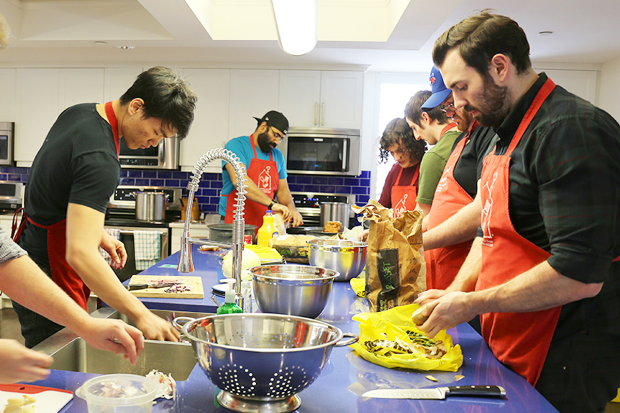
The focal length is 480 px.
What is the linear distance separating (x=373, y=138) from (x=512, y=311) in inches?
165

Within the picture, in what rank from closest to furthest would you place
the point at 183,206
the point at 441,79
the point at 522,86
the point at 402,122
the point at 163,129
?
the point at 522,86
the point at 163,129
the point at 441,79
the point at 402,122
the point at 183,206

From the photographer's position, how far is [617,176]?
1.06m

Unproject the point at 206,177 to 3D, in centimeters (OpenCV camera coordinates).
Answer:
(-114, -32, 533)

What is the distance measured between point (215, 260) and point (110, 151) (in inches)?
43.7

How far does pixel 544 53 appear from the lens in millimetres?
4383

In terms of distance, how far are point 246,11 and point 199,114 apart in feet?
4.24

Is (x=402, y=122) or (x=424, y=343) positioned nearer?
(x=424, y=343)

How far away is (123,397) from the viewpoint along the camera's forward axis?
79 cm

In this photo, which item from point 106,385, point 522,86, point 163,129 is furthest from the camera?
point 163,129

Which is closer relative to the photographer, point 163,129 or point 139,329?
point 139,329

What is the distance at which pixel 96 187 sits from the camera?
1398 mm

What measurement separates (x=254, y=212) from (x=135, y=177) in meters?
2.09

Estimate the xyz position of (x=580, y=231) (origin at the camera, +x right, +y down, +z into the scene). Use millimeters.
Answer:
(588, 54, 1045)

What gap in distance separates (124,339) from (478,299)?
81 cm

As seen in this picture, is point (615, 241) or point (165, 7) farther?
point (165, 7)

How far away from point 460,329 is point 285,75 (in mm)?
3870

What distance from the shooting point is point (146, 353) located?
51.9 inches

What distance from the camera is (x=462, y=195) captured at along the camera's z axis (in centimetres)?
197

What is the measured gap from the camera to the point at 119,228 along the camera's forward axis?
4582 mm

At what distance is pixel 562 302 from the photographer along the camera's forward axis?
3.64 ft

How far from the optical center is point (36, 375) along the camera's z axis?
2.39 ft

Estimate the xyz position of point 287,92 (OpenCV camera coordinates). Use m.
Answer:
(-0.23, -1.16, 4.88)
